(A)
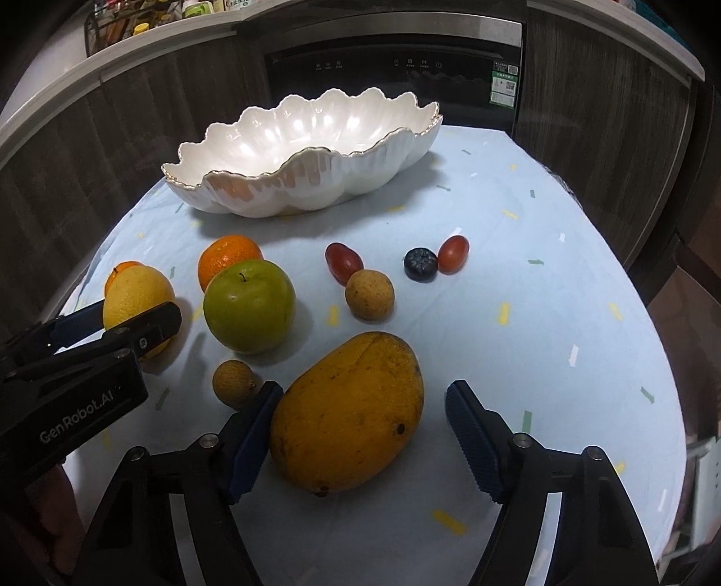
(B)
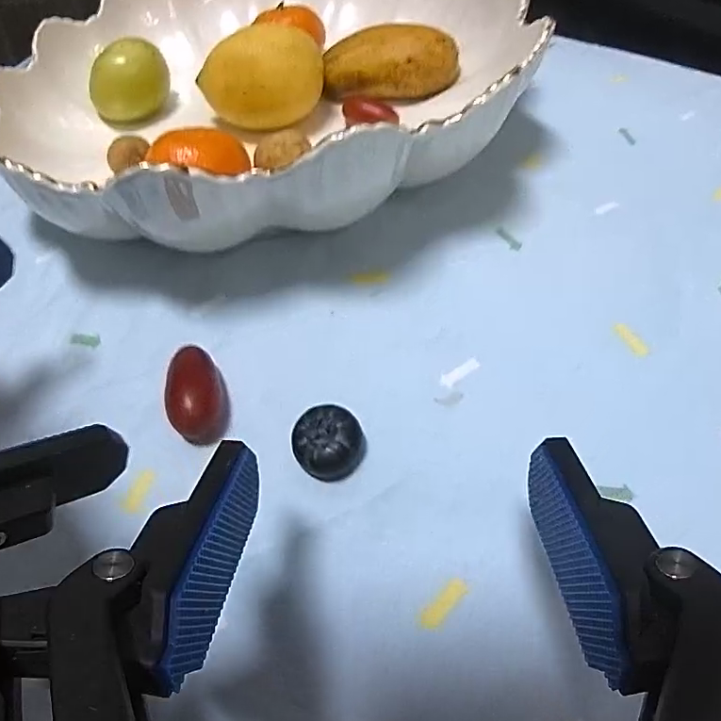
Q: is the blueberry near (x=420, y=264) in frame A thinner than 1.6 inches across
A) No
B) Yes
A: B
